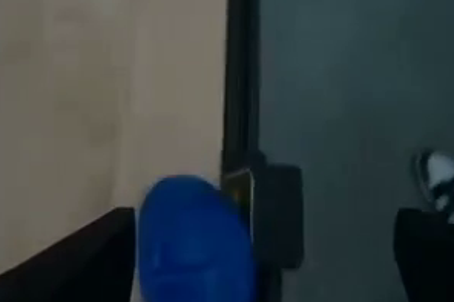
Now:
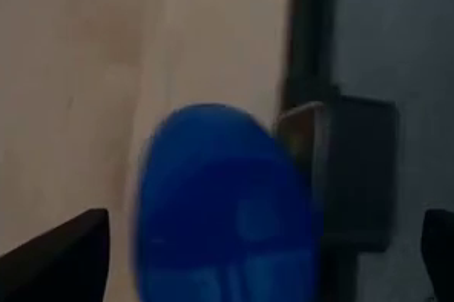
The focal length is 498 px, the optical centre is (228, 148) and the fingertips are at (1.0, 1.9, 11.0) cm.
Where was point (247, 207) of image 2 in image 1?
[210, 239]
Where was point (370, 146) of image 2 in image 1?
[284, 197]
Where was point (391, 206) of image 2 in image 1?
[302, 238]
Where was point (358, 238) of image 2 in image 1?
[280, 259]
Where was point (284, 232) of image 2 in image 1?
[233, 253]
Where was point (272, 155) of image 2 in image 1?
[222, 207]
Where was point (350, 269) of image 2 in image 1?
[277, 279]
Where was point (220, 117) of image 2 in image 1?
[187, 185]
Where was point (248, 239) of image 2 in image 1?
[212, 258]
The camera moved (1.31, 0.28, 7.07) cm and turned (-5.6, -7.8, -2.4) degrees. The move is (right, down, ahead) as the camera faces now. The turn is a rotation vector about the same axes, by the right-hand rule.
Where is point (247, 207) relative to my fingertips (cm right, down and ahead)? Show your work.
Same point in image 1: (210, 239)
Lens distortion: small
With the camera's turn undone = (210, 239) rotated by (5.6, 7.8, 2.4) degrees = (275, 190)
Disparity in x = 275 - 247 = 28 px
Pixels from centre = 275 - 228 = 47 px
Depth = (focal length * move right - pixels from centre * move ahead) / disparity = (498 * 1.31 - 47 * 7.07) / 28 = (652.38 - 332.29) / 28 = 320.09 / 28 = 11.4 cm
Right of the camera = (x - centre x) * depth / focal length = (247 - 228) * 11.4 / 498 = 0.4 cm
Down from the camera = (y - centre y) * depth / focal length = (207 - 148) * 11.4 / 498 = 1.4 cm
Offset = (right, down, depth) - fingertips = (0.4, 1.4, 11.4) - (1.0, 1.9, 11.0) = (-0.6, -0.5, 0.4) cm
Between the fingers? maybe
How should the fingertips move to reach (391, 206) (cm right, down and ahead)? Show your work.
Same point in image 1: (302, 238)
Lens distortion: small
With the camera's turn undone = (302, 238) rotated by (5.6, 7.8, 2.4) degrees = (369, 195)
Disparity in x = 369 - 391 = -22 px
Pixels from centre = 369 - 228 = 141 px
Depth = (focal length * move right - pixels from centre * move ahead) / disparity = (498 * 1.31 - 141 * 7.07) / (-22) = (652.38 - 996.87) / (-22) = -344.49 / (-22) = 15.7 cm
Right of the camera = (x - centre x) * depth / focal length = (391 - 228) * 15.7 / 498 = 5.1 cm
Down from the camera = (y - centre y) * depth / focal length = (206 - 148) * 15.7 / 498 = 1.8 cm
Offset = (right, down, depth) - fingertips = (5.1, 1.8, 15.7) - (1.0, 1.9, 11.0) = (4.1, -0.1, 4.7) cm
Between the fingers? no
